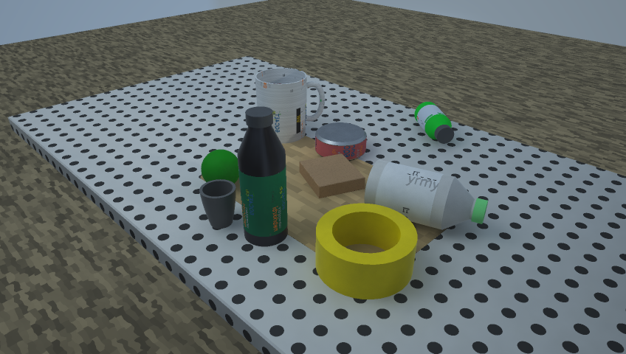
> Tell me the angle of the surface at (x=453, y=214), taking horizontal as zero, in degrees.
Around 85 degrees
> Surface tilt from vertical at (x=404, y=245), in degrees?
Around 90 degrees
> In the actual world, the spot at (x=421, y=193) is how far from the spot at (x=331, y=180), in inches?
Around 5.7 inches
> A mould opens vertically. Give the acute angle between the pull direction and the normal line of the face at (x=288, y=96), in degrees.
Around 89 degrees
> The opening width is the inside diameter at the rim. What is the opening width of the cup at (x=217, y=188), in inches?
Around 1.5 inches
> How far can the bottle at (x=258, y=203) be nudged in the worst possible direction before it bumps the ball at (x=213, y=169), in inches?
Around 3.2 inches
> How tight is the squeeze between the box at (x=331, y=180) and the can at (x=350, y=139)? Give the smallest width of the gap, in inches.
Around 0.2 inches
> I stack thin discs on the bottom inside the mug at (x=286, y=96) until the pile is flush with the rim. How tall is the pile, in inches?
Around 3.9 inches
